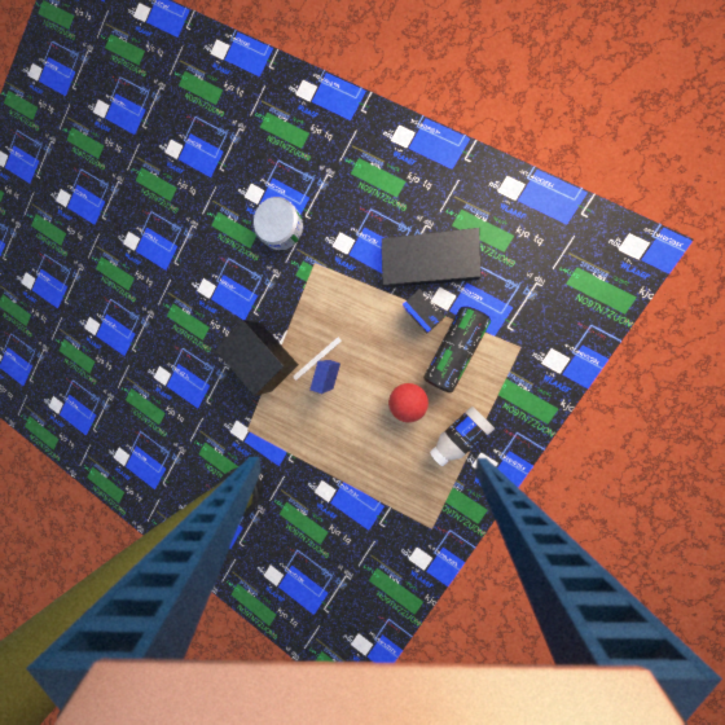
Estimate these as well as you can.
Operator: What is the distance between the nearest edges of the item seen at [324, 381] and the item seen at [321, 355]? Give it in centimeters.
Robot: 1.3
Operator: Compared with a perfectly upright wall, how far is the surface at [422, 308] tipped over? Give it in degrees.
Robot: 90
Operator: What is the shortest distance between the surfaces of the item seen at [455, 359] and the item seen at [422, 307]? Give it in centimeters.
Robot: 1.4
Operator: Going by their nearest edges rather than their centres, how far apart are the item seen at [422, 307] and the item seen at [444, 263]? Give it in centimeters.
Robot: 1.7
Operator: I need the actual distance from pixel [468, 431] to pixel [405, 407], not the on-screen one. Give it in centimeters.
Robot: 10.3
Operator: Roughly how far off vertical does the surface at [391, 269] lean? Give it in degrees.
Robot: 90
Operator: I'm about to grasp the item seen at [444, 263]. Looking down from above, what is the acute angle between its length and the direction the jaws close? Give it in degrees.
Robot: 2
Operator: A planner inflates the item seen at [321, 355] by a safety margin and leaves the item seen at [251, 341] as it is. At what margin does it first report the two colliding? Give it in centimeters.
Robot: 0.8
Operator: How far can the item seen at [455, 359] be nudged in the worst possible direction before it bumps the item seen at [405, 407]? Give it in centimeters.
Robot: 1.3
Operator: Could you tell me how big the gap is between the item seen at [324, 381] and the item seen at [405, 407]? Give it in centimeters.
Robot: 10.4
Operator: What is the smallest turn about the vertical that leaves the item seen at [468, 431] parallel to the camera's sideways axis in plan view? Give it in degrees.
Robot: 45
